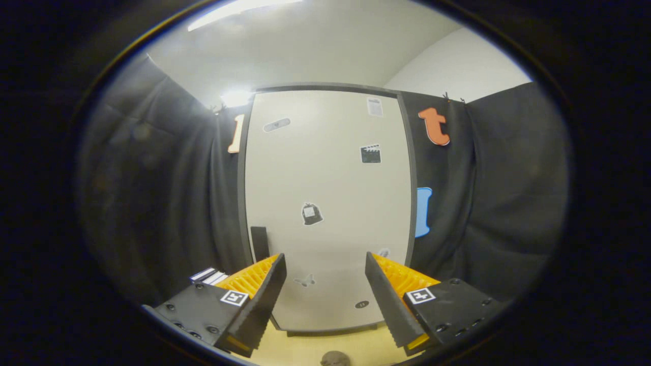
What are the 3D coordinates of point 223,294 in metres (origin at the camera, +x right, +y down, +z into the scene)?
(-0.061, 0.069, 0.061)

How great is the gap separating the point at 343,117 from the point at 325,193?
0.616 ft

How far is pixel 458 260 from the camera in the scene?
0.761m

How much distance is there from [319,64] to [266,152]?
1768 mm

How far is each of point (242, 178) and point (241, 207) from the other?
0.066m

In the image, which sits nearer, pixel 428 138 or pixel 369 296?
pixel 369 296

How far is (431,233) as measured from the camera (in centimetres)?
79.1

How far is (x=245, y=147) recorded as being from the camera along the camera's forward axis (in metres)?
0.300

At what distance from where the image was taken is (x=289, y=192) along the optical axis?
307 mm

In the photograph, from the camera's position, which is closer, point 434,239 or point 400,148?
point 400,148

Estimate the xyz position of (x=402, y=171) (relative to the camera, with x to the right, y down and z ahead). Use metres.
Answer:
(0.154, -0.046, 0.331)

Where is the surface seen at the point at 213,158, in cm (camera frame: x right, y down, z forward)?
(-72.7, -22.1, 84.1)

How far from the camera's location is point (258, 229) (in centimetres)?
27.9

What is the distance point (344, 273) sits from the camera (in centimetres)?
31.7

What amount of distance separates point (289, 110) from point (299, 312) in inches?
21.71

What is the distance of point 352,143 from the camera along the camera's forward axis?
12.66 inches

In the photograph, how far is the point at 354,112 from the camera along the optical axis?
1.061ft

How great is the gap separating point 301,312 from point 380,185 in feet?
1.342

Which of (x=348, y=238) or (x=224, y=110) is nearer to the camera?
(x=348, y=238)

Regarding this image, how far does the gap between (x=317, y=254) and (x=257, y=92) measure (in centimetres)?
43.9

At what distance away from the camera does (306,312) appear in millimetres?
307
